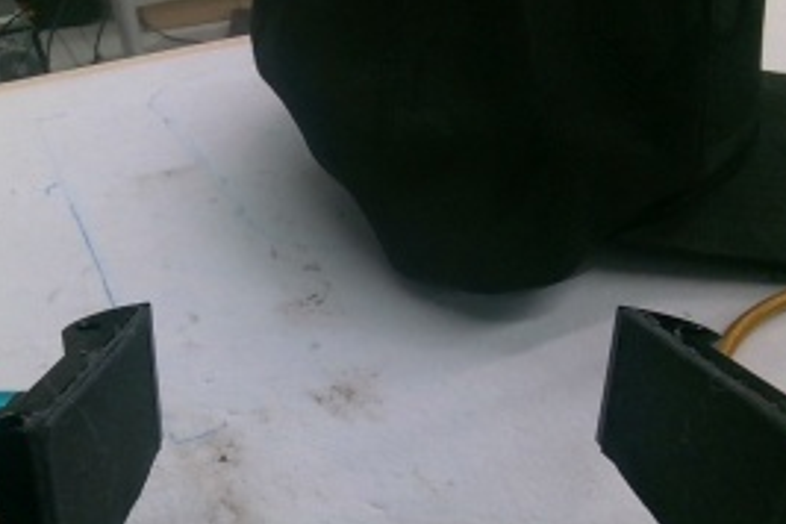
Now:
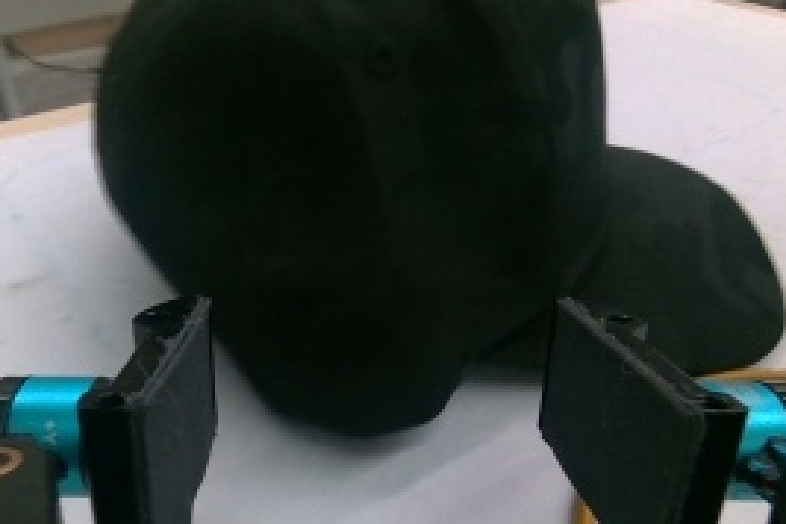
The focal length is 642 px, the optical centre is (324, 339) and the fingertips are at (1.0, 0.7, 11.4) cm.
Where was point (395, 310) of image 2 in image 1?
[532, 168]
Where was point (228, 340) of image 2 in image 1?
[361, 198]
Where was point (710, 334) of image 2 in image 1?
out of view
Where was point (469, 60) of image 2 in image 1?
out of view
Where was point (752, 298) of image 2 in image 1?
out of view
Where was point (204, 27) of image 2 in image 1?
out of view
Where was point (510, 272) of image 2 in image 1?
[651, 142]
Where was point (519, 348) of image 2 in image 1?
[652, 230]
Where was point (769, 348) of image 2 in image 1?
out of view
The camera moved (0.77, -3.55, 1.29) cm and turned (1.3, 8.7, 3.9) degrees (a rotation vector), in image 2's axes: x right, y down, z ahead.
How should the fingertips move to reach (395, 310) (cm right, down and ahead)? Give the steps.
Match in image 1: (532, 168)
Lens distortion: small
Corrected for the turn = (532, 168) rotated by (-1.3, -8.7, -3.9) degrees = (417, 179)
Shift in y = 179 − 310 = -131 px
Pixels from centre = 179 − 339 = -160 px
Depth = (focal length × move down − pixels from centre × move ahead) ÷ shift = (642 × (-3.55) − (-160) × 1.29) ÷ (-131) = (-2279.1 − (-206.4)) ÷ (-131) = -2072.7 ÷ (-131) = 15.8 cm
Right of the camera = (x − centre x) × depth ÷ focal length = (395 − 324) × 15.8 ÷ 642 = 1.7 cm
Down from the camera = (y − centre y) × depth ÷ focal length = (310 − 339) × 15.8 ÷ 642 = -0.7 cm
Offset = (right, down, depth) − fingertips = (1.7, -0.7, 15.8) − (1.0, 0.7, 11.4) = (0.7, -1.4, 4.4) cm
Between the fingers? no
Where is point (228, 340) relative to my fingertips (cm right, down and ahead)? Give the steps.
Match in image 1: (361, 198)
Lens distortion: small
Corrected for the turn = (361, 198) rotated by (-1.3, -8.7, -3.9) degrees = (254, 214)
Shift in y = 214 − 340 = -126 px
Pixels from centre = 214 − 339 = -125 px
Depth = (focal length × move down − pixels from centre × move ahead) ÷ shift = (642 × (-3.55) − (-125) × 1.29) ÷ (-126) = (-2279.1 − (-161.25)) ÷ (-126) = -2117.85 ÷ (-126) = 16.8 cm
Right of the camera = (x − centre x) × depth ÷ focal length = (228 − 324) × 16.8 ÷ 642 = -2.5 cm
Down from the camera = (y − centre y) × depth ÷ focal length = (340 − 339) × 16.8 ÷ 642 = 0.0 cm
Offset = (right, down, depth) − fingertips = (-2.5, 0.0, 16.8) − (1.0, 0.7, 11.4) = (-3.5, -0.7, 5.4) cm
Between the fingers? no
